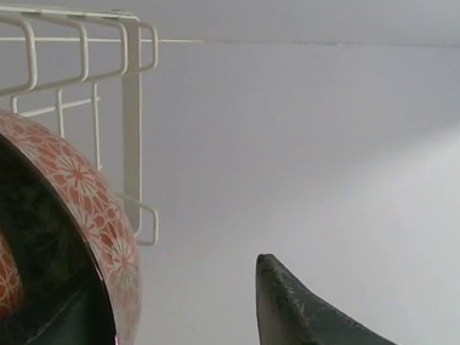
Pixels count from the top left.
1. If the camera stays put, does the dish rack at column 135, row 34 need to go right or left to end up horizontally centred?
Right.
2. Is 30 cm forward too far, in the sense that the gripper's fingertips would go past the dish rack at column 135, row 34? True or false?
True.
